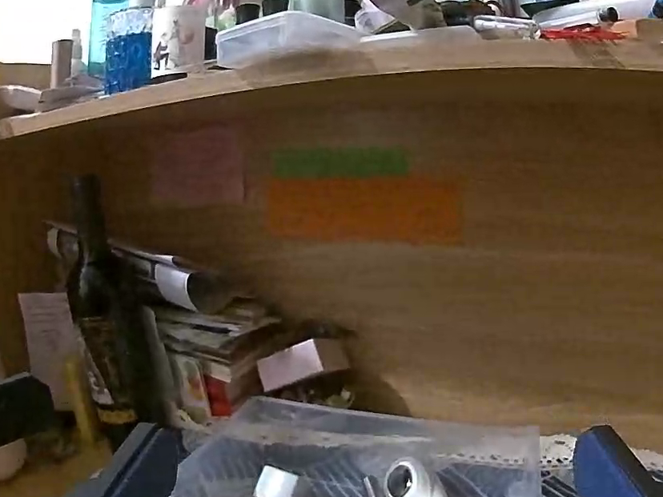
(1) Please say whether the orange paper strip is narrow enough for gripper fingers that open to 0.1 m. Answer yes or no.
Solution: yes
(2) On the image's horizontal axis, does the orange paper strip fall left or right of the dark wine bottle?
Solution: right
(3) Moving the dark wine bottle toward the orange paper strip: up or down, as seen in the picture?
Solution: up
